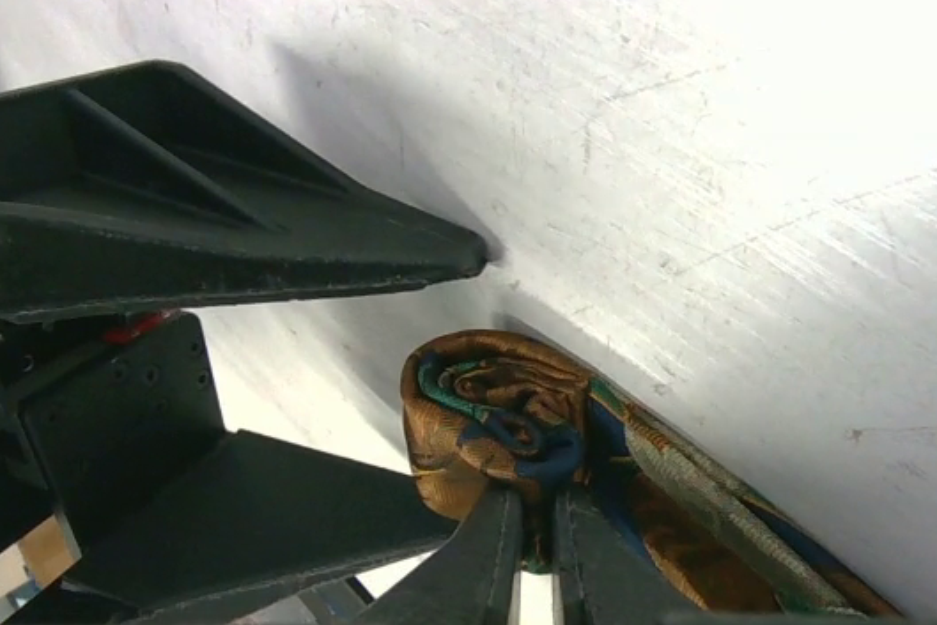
- How far from the tips of my gripper is the fabric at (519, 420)?
- 1.8 cm
